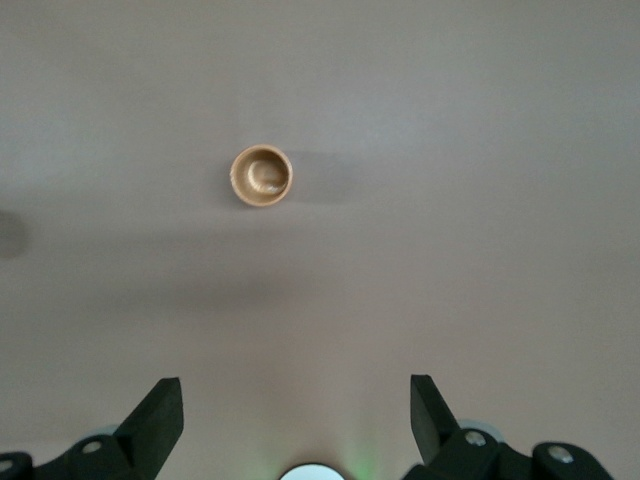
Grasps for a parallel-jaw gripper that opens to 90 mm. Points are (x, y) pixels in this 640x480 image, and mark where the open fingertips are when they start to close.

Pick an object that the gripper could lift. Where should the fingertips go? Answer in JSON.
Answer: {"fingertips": [[248, 144], [254, 207]]}

